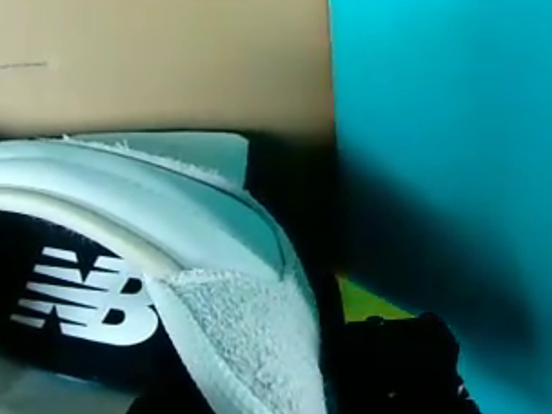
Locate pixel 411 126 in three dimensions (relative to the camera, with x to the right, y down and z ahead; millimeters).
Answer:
(43, -25, 116)

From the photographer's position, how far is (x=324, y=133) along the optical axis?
0.182 meters

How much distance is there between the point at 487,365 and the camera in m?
0.090

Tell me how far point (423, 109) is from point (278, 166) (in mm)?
83

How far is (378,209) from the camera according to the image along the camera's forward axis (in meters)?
0.143

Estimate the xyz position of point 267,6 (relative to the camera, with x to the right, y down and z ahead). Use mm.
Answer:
(-5, -95, 166)

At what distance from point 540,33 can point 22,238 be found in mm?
161

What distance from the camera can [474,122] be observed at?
88mm

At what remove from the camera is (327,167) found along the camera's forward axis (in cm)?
18.3

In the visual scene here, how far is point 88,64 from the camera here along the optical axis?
15.0 cm

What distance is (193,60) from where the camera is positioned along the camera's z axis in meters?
0.162

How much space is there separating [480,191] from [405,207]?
1.44 inches

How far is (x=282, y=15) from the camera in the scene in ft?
0.551

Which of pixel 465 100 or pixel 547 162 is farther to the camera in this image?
pixel 465 100

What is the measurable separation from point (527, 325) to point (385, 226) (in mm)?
69

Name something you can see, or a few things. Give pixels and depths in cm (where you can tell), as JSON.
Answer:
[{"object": "teal cardboard shoebox", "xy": [487, 78], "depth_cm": 8.1}, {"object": "white mesh sneaker", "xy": [71, 258]}]

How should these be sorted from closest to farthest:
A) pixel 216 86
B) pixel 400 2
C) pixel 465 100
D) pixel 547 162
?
pixel 547 162, pixel 465 100, pixel 400 2, pixel 216 86
